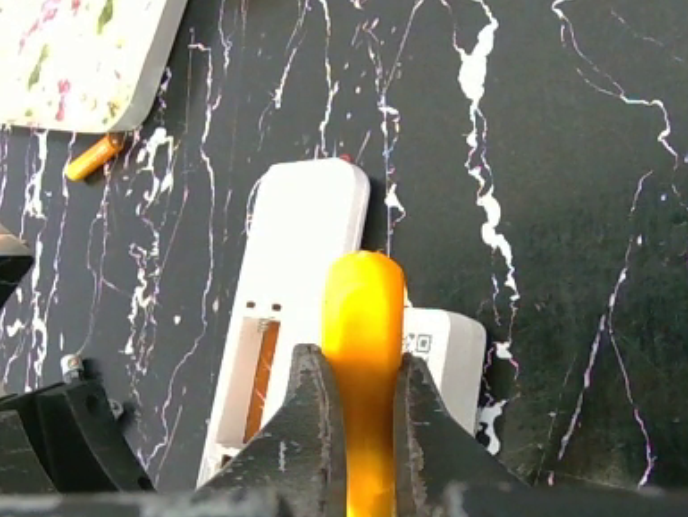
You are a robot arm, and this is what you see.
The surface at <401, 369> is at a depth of 0.13m.
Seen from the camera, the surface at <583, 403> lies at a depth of 0.18m.
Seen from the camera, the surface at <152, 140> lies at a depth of 0.37m.
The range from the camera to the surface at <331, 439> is 0.10m.
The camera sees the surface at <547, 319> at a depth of 0.19m.
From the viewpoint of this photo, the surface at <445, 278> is 0.22m away.
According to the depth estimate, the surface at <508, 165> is 0.22m from the camera.
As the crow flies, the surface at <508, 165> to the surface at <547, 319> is 0.05m.
